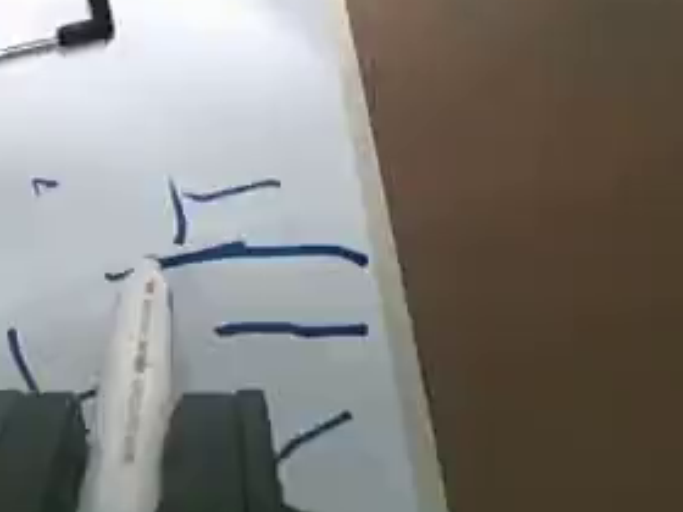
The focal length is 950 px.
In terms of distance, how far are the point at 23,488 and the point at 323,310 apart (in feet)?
0.55

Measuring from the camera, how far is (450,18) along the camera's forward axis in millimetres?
267

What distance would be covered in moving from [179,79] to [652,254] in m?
0.15

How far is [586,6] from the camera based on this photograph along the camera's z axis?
0.27 metres

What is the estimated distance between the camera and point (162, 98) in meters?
0.26

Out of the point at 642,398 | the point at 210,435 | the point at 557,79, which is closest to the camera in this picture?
the point at 210,435

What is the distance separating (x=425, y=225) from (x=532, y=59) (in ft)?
0.18

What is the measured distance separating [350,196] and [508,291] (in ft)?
0.18

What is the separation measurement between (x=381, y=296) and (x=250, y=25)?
86mm

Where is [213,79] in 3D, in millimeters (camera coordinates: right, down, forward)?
(-35, -49, 258)

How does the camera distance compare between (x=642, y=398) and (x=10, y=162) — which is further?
(x=642, y=398)

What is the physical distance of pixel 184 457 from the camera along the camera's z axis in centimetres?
12.9

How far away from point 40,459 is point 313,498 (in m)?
0.17

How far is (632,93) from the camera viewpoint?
0.28 metres

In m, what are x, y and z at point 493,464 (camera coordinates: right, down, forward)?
(0.044, 0.061, 0.298)

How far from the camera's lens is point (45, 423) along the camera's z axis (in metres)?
0.13

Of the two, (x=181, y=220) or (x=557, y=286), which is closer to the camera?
(x=181, y=220)

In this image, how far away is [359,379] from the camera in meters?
0.28

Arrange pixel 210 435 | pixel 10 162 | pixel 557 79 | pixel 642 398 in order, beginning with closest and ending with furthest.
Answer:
1. pixel 210 435
2. pixel 10 162
3. pixel 557 79
4. pixel 642 398

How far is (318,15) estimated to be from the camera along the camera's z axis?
25.8 centimetres

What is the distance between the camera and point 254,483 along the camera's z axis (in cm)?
12.4

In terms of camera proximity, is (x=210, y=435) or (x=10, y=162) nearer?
(x=210, y=435)

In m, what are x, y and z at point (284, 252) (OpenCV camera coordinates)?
(-0.017, -0.001, 0.273)
